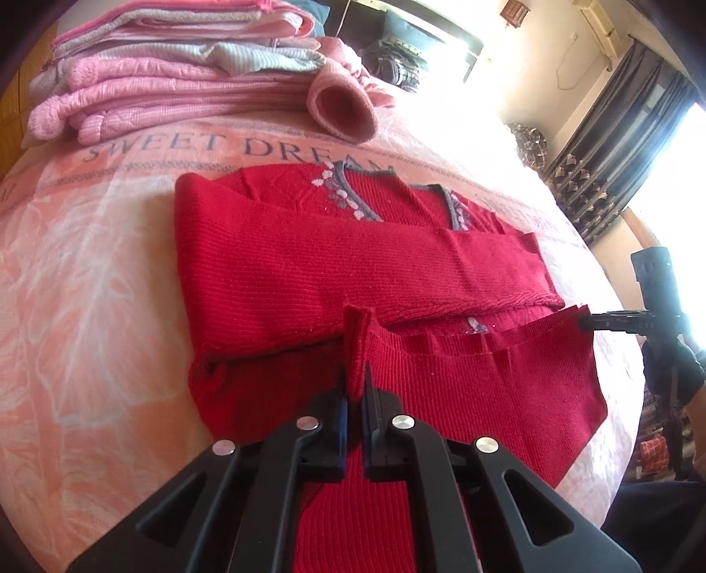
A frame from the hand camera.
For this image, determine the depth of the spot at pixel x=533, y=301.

around 10.9 in

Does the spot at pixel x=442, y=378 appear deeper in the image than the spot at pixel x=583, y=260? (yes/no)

no

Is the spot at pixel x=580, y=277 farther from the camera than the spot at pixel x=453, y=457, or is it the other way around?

the spot at pixel x=580, y=277

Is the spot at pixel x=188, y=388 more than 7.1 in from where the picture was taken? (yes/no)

no

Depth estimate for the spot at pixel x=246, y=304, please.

around 5.8 in

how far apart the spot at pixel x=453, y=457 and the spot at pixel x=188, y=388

around 5.1 in

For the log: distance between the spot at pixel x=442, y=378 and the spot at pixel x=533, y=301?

around 7.7 in

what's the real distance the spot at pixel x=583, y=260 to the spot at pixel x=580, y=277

around 8.1 in

